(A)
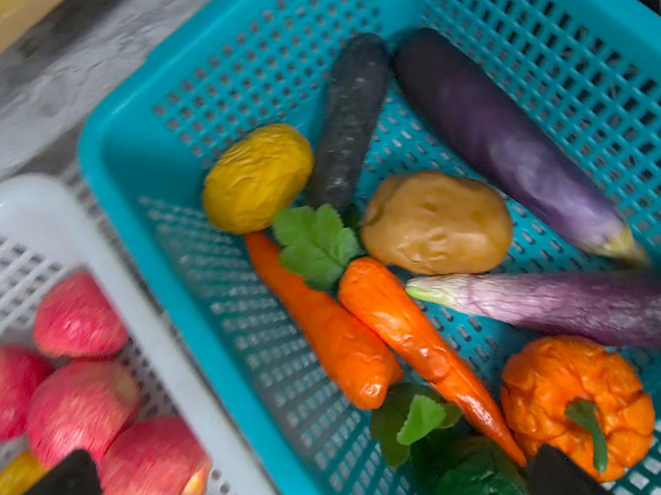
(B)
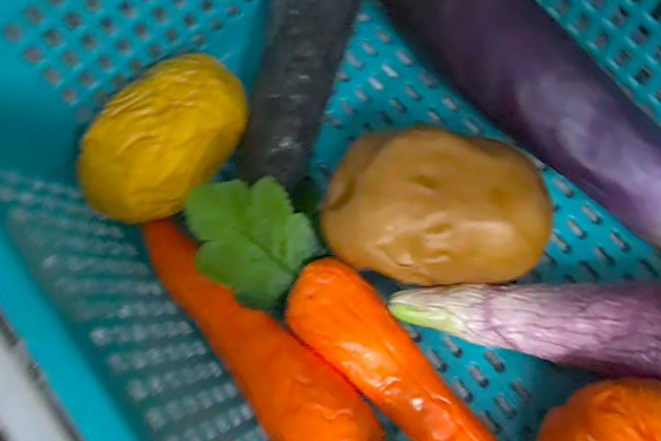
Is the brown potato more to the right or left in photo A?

right

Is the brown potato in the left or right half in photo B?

right

